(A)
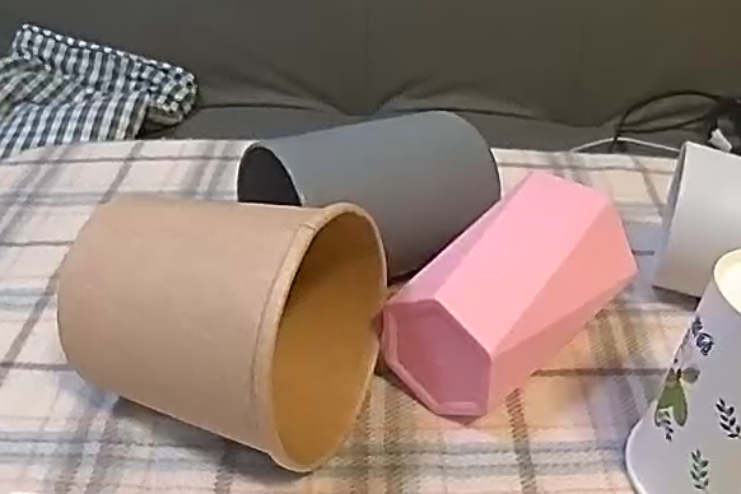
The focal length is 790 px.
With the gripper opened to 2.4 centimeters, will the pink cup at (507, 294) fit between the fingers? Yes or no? No
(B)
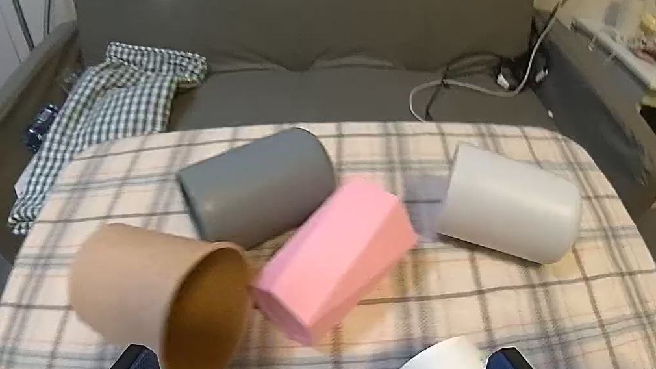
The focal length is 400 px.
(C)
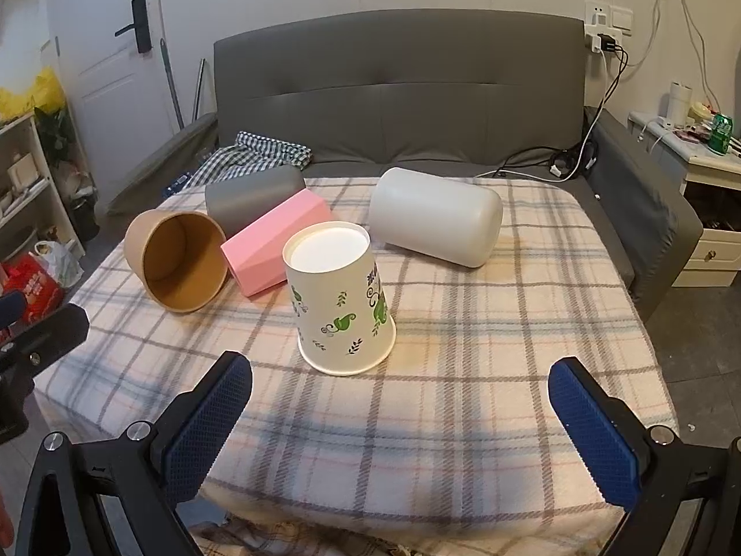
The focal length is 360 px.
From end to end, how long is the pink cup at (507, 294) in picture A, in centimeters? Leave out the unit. 10.9
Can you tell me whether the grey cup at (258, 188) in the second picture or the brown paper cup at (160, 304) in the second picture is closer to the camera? brown paper cup
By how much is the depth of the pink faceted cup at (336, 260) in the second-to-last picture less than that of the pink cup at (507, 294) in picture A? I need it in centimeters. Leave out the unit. 4.2
